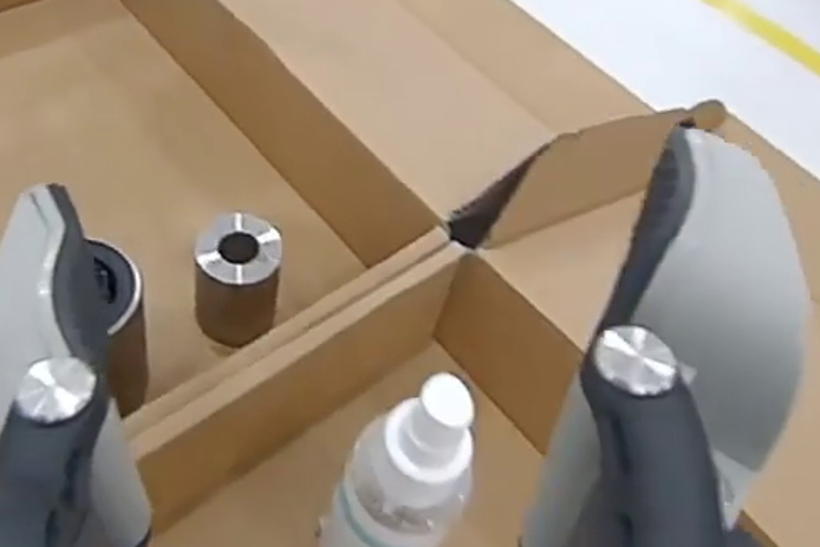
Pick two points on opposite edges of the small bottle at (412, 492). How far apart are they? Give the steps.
Real size ≈ 4.0 cm
Endpoints: (345, 459), (459, 516)
Size in the image = √((459 - 345)² + (516 - 459)²) = 127 px
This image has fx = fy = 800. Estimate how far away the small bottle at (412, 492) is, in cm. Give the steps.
Distance from the camera = focal length × real size / size in the image = 800 × 4.0 / 127 = 25.2 cm
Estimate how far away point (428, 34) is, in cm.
57.4
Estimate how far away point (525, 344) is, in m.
0.344
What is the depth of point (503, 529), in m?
0.336
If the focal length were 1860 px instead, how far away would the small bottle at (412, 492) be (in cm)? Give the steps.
Distance from the camera = focal length × real size / size in the image = 1860 × 4.0 / 127 = 58.6 cm
